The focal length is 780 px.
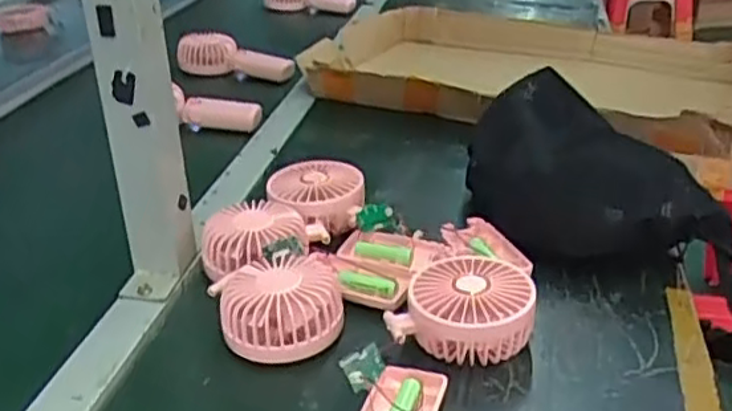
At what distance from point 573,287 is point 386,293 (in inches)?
6.07

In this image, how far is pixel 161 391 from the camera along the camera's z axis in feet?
1.79

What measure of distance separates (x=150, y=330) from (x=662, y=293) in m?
0.40

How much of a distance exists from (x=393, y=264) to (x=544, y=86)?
0.26 m

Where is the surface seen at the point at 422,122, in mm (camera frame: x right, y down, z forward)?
(71, -104, 975)

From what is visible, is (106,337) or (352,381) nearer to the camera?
(352,381)

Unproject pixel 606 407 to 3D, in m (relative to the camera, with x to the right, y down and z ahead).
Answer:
(0.156, 0.131, 0.502)

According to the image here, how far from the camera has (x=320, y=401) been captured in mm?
523

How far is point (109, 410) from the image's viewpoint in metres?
0.52

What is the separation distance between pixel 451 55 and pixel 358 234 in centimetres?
68.7

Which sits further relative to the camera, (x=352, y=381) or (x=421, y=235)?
(x=421, y=235)

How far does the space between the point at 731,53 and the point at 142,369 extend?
932 mm

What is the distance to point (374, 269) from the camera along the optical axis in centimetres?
63.9

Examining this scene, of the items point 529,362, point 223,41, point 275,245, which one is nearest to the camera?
point 529,362

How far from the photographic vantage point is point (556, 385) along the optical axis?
0.53 metres

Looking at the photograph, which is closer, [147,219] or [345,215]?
[147,219]

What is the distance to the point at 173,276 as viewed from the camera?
653 millimetres

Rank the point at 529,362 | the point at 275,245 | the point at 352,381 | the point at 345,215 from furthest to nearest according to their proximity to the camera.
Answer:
1. the point at 345,215
2. the point at 275,245
3. the point at 529,362
4. the point at 352,381

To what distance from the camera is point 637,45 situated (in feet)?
3.58

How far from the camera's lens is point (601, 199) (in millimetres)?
671

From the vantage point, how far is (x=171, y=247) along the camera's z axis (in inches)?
25.52

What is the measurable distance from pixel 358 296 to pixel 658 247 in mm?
249

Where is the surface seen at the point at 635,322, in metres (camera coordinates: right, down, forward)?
(0.203, 0.088, 0.585)
